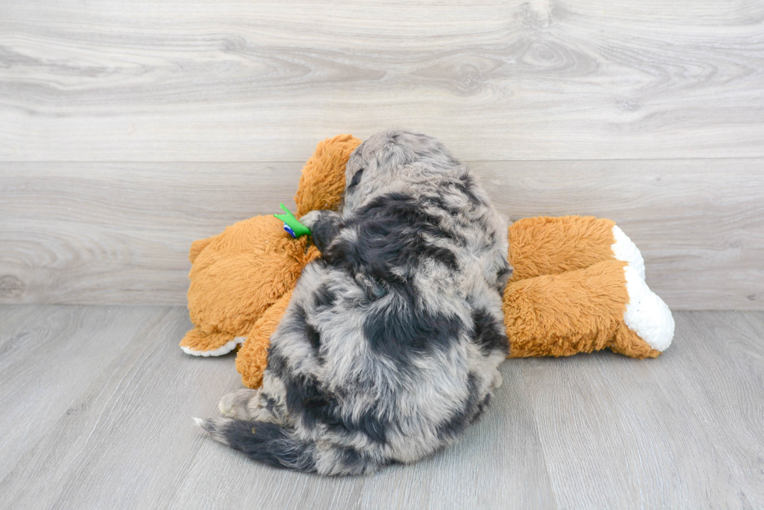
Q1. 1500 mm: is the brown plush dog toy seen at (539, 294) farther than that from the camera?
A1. No

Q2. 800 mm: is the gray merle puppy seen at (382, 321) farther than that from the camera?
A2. No

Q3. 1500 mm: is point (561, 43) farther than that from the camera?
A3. No

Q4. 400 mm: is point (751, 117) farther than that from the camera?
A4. Yes

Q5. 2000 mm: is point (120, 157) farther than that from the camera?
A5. No

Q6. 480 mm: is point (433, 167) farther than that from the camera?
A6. Yes

